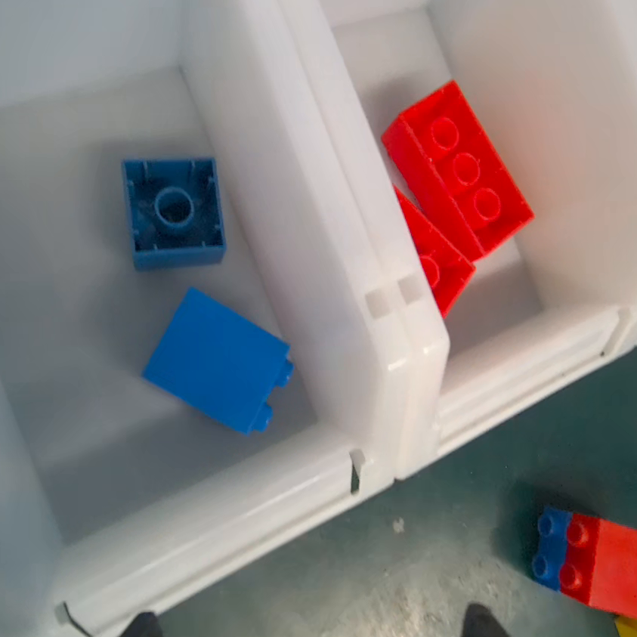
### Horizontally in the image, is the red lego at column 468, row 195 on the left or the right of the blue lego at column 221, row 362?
Right

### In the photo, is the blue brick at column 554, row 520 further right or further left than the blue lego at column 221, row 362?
Right

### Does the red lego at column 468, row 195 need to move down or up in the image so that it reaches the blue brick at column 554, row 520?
Down

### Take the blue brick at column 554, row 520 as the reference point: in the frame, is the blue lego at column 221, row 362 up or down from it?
Up

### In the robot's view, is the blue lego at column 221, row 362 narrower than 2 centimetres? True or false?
False

